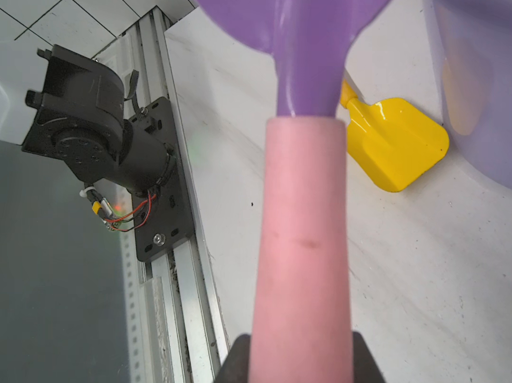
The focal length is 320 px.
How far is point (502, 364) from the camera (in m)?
0.204
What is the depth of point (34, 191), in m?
0.479
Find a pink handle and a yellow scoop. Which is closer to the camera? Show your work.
Pink handle: pixel (300, 368), depth ≈ 5.8 cm
Yellow scoop: pixel (395, 141), depth ≈ 28.2 cm
Compare the depths: 5.8 < 28.2
Answer: pink handle
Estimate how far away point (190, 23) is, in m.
0.491
